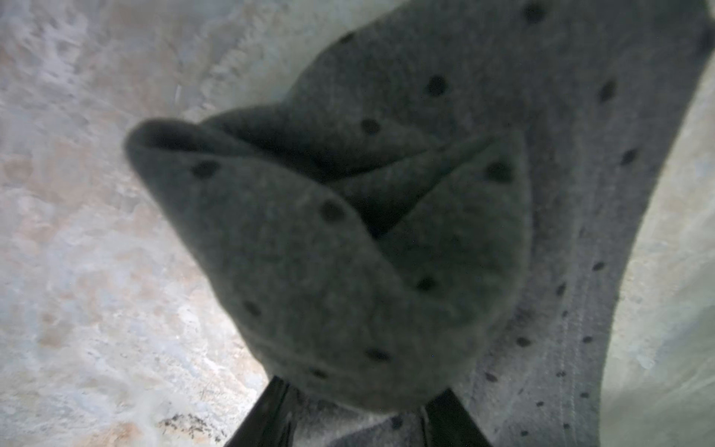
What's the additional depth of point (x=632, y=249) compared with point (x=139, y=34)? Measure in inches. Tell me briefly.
Close to 1.8 inches.
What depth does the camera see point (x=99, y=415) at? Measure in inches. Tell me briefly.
Estimated at 4.8 inches.
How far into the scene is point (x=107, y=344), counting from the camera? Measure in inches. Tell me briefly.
Roughly 4.2 inches from the viewpoint.
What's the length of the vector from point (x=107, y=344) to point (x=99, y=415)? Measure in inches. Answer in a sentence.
It's about 1.9 inches.
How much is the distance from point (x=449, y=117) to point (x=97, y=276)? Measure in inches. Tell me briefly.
5.4 inches or so.
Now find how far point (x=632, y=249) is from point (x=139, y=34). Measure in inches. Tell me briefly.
About 7.9 inches.
